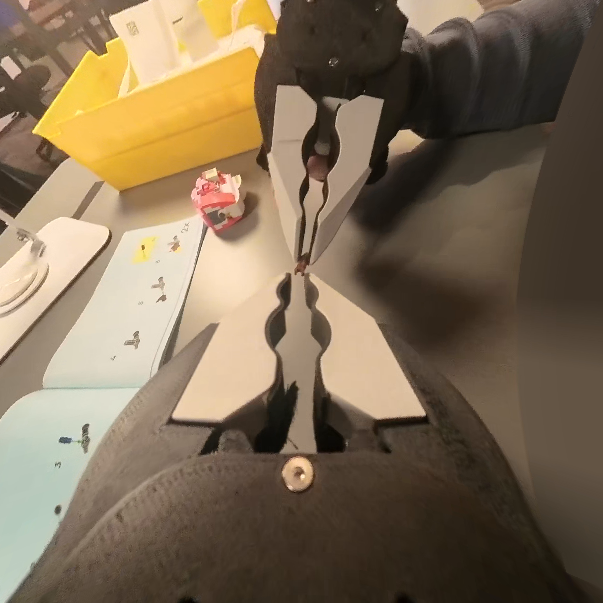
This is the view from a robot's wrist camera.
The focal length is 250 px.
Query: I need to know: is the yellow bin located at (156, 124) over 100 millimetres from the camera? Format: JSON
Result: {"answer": true}
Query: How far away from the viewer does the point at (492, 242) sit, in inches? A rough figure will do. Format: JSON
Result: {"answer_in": 8}
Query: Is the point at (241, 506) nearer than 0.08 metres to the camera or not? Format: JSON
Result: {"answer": true}
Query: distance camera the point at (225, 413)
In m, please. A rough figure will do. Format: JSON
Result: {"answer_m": 0.06}
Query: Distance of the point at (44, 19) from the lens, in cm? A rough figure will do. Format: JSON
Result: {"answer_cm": 143}
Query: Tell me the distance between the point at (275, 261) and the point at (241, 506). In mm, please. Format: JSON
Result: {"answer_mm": 208}
